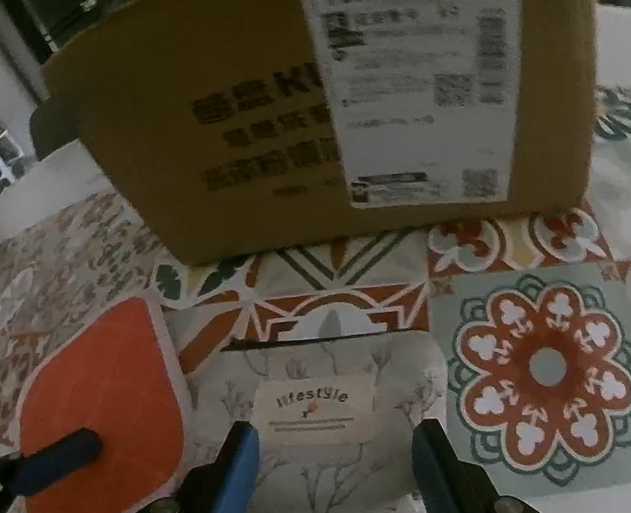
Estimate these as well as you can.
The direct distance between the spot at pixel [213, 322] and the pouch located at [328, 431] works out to 10.1 centimeters.
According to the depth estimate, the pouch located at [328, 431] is 13.2 centimeters from the camera.
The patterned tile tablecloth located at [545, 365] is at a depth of 13.4 centimeters.
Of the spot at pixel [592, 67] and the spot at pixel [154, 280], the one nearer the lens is the spot at pixel [592, 67].
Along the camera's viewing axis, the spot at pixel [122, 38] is 13.3 centimeters out.
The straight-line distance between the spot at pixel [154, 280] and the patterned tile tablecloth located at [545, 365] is 23.2 centimeters.
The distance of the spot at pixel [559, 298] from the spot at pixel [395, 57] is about 11.8 centimeters.
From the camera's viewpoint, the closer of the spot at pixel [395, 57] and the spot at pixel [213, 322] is the spot at pixel [395, 57].
